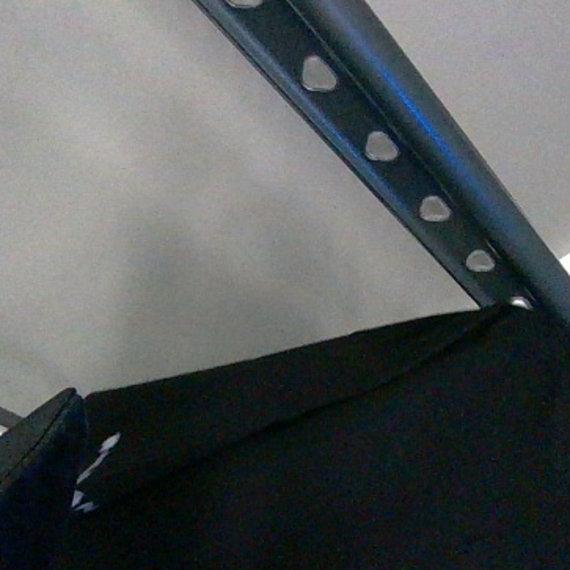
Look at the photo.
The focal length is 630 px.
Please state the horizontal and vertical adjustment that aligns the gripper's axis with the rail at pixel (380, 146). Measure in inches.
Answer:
Right: 2 inches and down: 1 inch.
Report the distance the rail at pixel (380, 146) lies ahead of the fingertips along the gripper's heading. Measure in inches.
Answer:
Around 10 inches.
